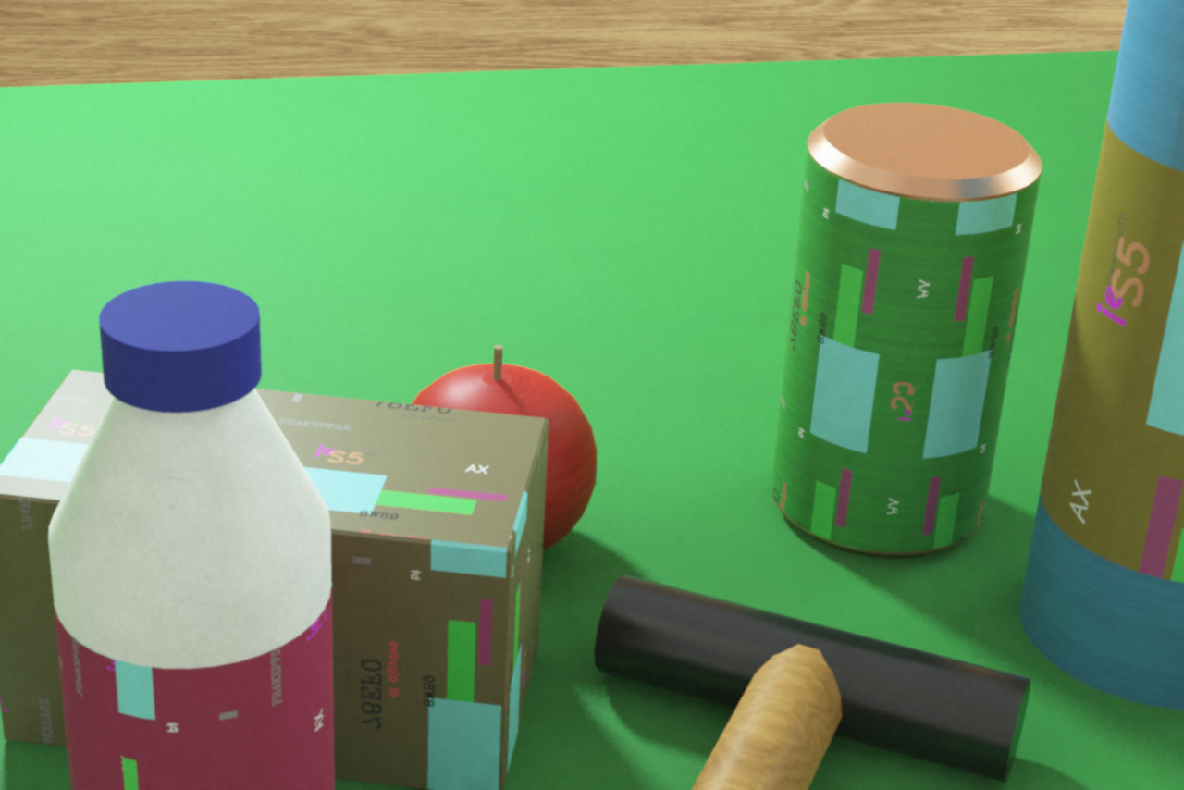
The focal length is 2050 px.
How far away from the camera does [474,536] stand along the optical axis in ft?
1.558

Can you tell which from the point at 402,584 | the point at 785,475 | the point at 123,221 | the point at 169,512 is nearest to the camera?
the point at 169,512

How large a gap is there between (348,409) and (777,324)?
0.847 ft

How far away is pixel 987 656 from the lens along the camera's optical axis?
22.41 inches

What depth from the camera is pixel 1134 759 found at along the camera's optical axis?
532 mm

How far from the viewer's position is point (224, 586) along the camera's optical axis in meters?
0.389

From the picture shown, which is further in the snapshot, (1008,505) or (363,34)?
(363,34)

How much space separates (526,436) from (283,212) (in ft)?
1.064

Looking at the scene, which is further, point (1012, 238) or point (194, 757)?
point (1012, 238)

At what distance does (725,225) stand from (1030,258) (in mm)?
121

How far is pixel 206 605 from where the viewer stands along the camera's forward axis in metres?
0.388

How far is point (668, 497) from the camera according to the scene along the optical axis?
2.086 ft

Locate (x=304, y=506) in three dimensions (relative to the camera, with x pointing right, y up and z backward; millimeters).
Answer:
(-57, -22, -404)

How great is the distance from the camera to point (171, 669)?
0.394 metres

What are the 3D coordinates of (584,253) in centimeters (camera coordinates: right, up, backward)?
(-0.3, 5.4, -79.1)

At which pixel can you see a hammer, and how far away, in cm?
(806, 687), 51.1 cm

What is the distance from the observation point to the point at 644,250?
2.616 feet
